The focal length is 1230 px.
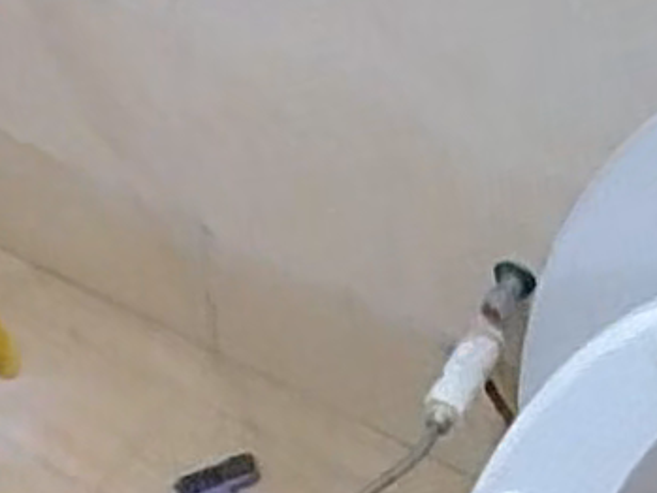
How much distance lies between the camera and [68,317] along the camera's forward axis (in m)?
1.730

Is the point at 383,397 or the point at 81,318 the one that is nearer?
the point at 383,397

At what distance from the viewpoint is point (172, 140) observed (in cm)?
155.5

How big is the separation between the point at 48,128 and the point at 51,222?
0.523ft

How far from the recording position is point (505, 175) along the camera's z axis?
1.260 meters

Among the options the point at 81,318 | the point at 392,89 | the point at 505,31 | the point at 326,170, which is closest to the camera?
the point at 505,31

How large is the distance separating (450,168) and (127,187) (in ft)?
1.645

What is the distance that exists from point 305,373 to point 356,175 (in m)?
0.320

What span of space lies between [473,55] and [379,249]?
1.140 feet

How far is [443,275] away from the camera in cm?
143.3

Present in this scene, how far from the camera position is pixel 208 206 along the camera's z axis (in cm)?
160.2

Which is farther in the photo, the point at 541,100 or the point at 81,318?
the point at 81,318

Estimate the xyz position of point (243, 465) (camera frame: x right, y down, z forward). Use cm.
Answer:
(-10.7, 27.8, 156.1)

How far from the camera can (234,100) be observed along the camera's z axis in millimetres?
1470

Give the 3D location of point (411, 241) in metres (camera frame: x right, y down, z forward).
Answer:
(0.098, -0.005, 1.439)

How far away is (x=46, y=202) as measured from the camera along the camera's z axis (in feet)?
5.553

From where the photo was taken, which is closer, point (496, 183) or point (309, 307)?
point (496, 183)

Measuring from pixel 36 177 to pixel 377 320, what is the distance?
50.6cm

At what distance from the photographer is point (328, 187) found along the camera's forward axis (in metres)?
1.490

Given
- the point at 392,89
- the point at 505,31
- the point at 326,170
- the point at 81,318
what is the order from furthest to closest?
1. the point at 81,318
2. the point at 326,170
3. the point at 392,89
4. the point at 505,31

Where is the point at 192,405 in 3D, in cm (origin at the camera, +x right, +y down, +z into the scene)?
(-18.3, 21.5, 167.0)

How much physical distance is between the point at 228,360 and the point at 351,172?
1.236ft

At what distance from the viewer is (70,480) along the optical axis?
1.601 m
